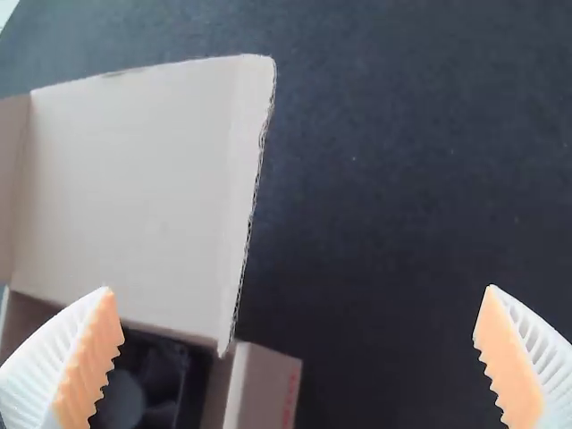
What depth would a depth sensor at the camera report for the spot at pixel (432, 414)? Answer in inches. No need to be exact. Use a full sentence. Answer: Relative to the camera, the spot at pixel (432, 414) sits at a depth of 10 inches.
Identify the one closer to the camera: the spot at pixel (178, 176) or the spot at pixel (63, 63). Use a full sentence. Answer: The nearer to the camera, of the spot at pixel (178, 176) and the spot at pixel (63, 63), is the spot at pixel (178, 176).
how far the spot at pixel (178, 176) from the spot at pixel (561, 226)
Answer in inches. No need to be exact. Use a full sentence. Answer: From the spot at pixel (178, 176) to the spot at pixel (561, 226) it is 9 inches.
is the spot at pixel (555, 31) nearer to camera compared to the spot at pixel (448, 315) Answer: no
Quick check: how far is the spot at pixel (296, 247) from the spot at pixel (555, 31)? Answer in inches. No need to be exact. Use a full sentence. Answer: The actual distance between the spot at pixel (296, 247) and the spot at pixel (555, 31) is close to 11 inches.
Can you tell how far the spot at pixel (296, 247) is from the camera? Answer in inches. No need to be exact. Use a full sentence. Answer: Looking through the camera, the spot at pixel (296, 247) is about 12 inches away.
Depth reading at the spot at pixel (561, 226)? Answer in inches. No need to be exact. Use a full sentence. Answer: In this image, the depth of the spot at pixel (561, 226) is roughly 10 inches.
